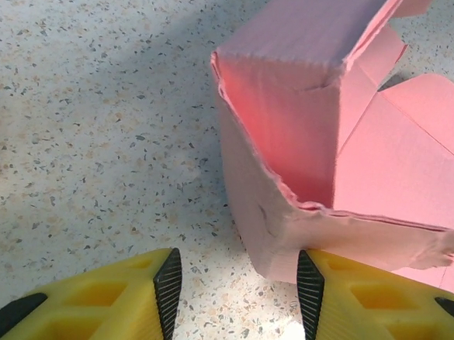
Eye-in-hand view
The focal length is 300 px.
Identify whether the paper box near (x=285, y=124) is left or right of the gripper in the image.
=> right
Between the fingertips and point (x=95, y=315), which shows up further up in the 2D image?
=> the fingertips
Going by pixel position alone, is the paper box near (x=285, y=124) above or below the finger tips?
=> above
